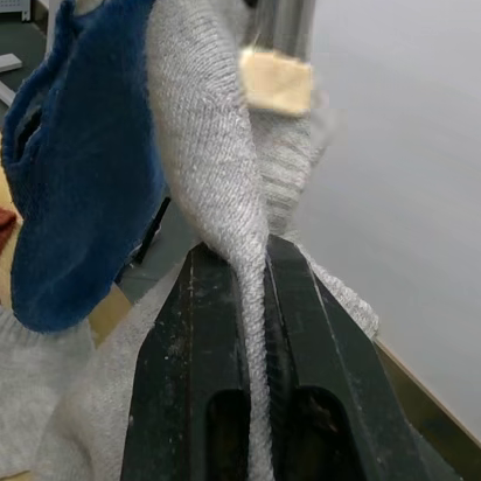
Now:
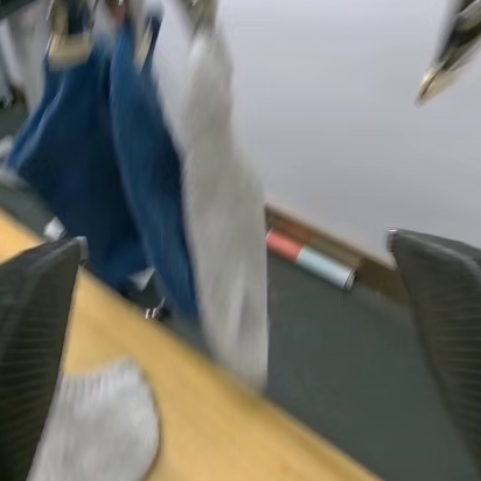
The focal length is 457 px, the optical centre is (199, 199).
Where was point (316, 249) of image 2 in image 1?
hidden
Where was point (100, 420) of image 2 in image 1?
[35, 374]
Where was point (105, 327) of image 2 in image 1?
hidden
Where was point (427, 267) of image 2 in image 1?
on the gripper
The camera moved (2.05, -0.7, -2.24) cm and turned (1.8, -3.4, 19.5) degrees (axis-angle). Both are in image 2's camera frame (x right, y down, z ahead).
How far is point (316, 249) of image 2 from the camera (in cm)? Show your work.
Match in image 1: hidden, so can't triangulate
Estimated depth ≈ 130.0 cm
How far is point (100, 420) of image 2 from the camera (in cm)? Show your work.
Match in image 1: (35, 374)
Lens distortion: small
With the camera's turn undone = (35, 374) rotated by (-1.8, 3.4, -19.5) degrees = (132, 428)
Parallax in x = 132 - 100 = 32 px
Pixels from centre = 132 - 199 = -67 px
Depth = (focal length * move right - pixels from centre * move ahead) / parallax = (457 * 2.05 - (-67) * (-2.24)) / 32 = (936.85 - 150.08) / 32 = 786.77 / 32 = 24.6 cm
